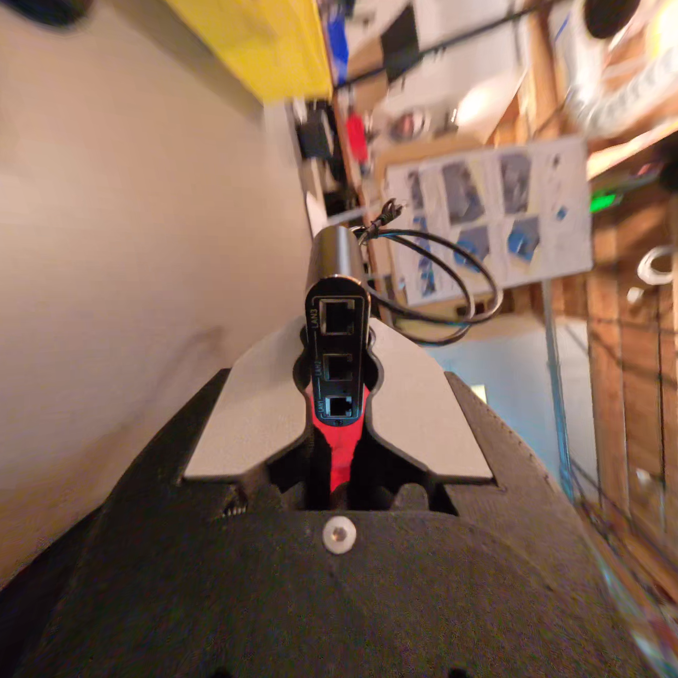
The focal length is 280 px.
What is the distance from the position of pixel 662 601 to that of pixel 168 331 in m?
5.69

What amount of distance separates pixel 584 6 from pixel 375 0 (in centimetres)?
426.6

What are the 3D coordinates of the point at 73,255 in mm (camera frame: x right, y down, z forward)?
(-130, -41, 139)

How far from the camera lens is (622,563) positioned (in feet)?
12.16

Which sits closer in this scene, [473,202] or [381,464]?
[381,464]

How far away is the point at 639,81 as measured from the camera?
1.91m

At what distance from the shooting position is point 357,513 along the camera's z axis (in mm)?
53

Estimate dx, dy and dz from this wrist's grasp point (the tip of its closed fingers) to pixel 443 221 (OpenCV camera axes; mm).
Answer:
(216, -233, 442)

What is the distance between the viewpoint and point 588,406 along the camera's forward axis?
4355mm

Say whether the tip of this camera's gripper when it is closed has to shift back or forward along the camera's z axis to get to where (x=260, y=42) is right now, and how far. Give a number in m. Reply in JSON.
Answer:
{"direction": "forward", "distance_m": 0.154}

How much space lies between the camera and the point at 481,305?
14.536 ft

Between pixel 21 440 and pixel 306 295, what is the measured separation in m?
0.13

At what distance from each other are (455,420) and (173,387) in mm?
176

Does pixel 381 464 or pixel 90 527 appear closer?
pixel 381 464

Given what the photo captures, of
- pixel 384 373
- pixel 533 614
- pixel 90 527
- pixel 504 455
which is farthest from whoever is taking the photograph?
pixel 90 527

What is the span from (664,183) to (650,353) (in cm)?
205.8

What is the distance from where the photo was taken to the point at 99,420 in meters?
0.14

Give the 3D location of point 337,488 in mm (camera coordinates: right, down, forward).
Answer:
(-1, 124, 236)

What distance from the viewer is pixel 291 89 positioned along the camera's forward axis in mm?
392

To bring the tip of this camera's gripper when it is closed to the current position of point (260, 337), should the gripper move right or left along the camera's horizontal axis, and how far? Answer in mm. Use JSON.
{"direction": "left", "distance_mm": 84}

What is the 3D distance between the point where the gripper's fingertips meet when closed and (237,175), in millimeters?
264

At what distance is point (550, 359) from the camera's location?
4344 millimetres

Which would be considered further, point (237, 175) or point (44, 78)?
point (237, 175)

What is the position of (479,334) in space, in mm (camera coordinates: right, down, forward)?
(2442, -83, 4949)

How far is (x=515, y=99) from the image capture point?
4717mm

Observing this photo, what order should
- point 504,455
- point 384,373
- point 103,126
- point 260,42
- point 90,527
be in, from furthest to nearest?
point 260,42 > point 103,126 > point 90,527 > point 384,373 > point 504,455
